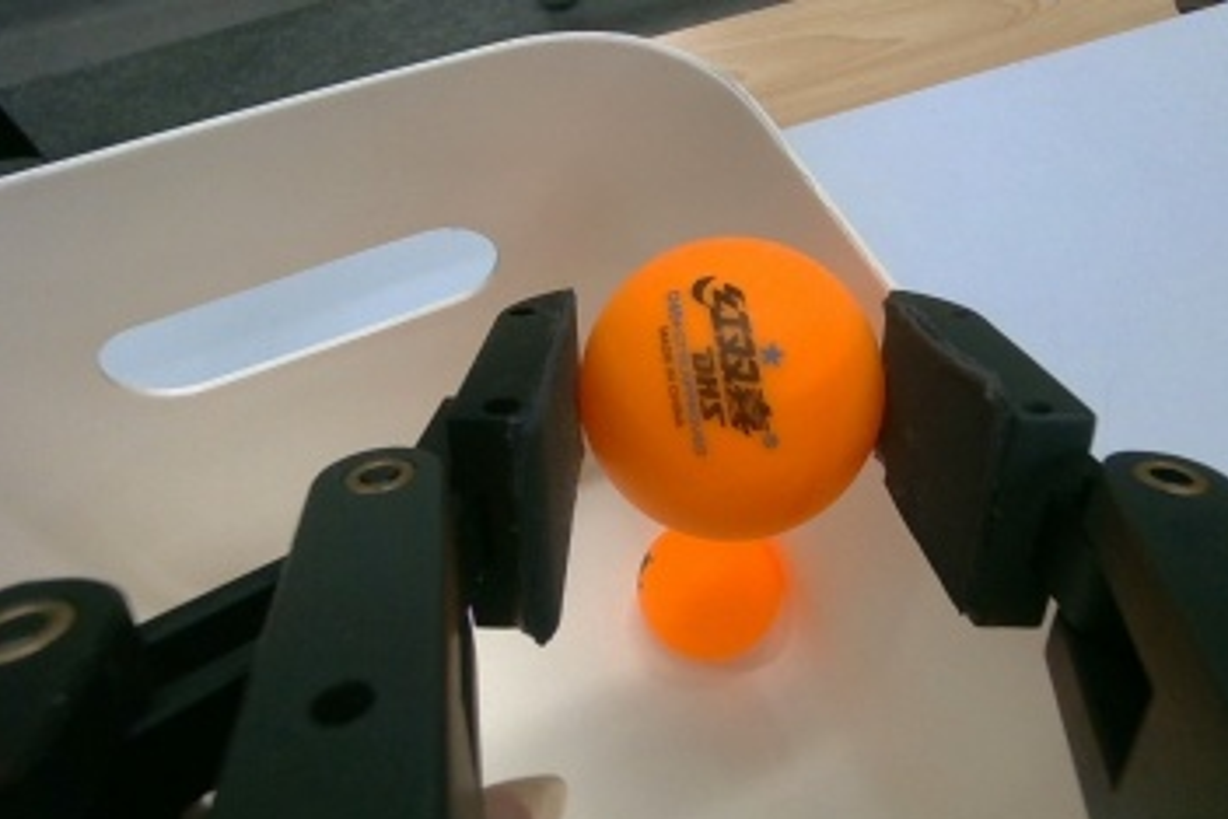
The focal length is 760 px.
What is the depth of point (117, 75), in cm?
130.0
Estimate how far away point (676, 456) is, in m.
0.100
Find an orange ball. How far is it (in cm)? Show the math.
Pixel: (711, 586)
Edges: (637, 592), (780, 604)
Span in pixels = √((780 − 637)² + (604 − 592)²) = 144 px
Physical span ≈ 4.1 cm
Depth = focal length × physical span / span in pixels = 760 × 4.1 / 144 = 21.6 cm
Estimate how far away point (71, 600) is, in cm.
6.2
